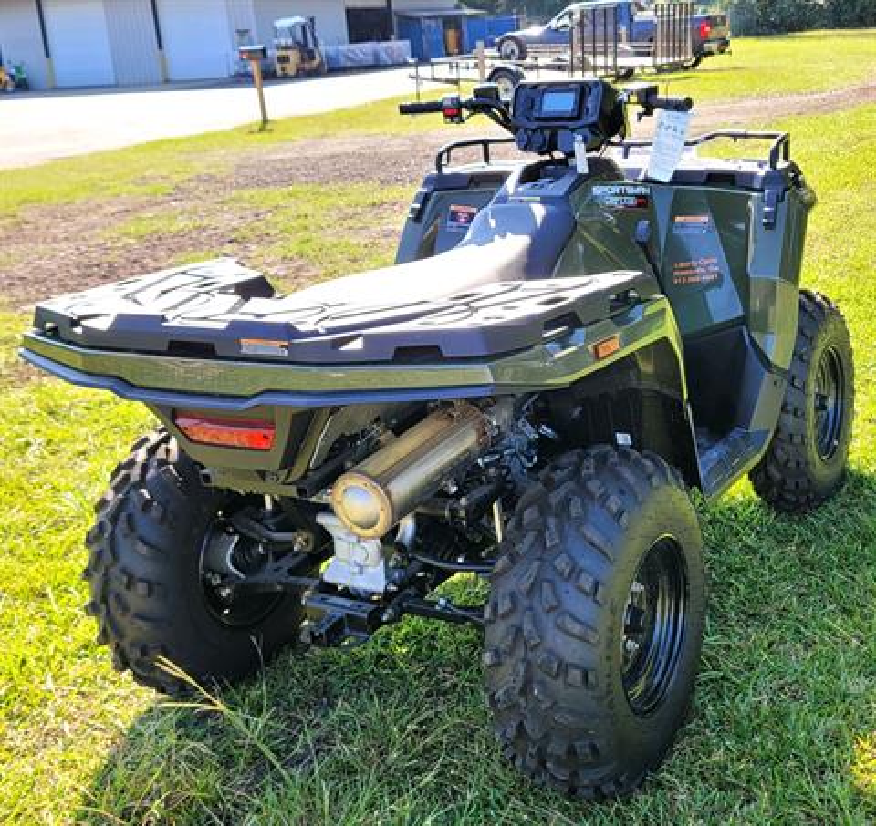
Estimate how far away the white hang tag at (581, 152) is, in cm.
333.0
